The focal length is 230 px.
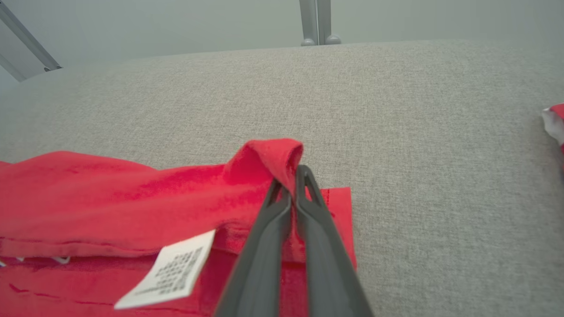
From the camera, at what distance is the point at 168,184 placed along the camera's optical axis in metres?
0.152

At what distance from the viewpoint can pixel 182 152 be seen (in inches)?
7.95

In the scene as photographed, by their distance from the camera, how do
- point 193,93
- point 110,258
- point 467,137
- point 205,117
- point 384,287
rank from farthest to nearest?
point 193,93 > point 205,117 > point 467,137 > point 110,258 > point 384,287

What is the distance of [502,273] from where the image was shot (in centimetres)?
11.2

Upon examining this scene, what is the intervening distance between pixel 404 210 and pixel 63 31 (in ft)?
3.639

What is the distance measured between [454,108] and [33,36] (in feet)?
4.127

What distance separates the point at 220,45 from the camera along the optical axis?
26.28 inches

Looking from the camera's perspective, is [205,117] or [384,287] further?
[205,117]

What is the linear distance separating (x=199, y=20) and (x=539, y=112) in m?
0.714

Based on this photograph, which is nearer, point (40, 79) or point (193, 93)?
point (193, 93)

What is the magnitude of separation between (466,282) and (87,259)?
217 mm

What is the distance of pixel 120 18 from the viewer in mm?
664

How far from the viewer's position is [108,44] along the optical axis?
74.3cm

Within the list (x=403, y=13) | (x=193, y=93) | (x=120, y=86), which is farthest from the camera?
(x=403, y=13)

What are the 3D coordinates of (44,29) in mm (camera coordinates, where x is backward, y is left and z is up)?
(-740, 818, 442)

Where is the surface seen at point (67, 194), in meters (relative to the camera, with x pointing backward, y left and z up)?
(-0.158, 0.150, -0.025)

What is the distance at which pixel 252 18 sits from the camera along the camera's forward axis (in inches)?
23.16

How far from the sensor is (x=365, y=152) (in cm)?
17.1

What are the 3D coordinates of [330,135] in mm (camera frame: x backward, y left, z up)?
(-186, -40, 19)

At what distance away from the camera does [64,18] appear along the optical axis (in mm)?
693

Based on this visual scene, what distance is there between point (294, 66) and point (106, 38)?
31.38 inches

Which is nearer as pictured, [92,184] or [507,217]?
[507,217]

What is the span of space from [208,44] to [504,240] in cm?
75.4
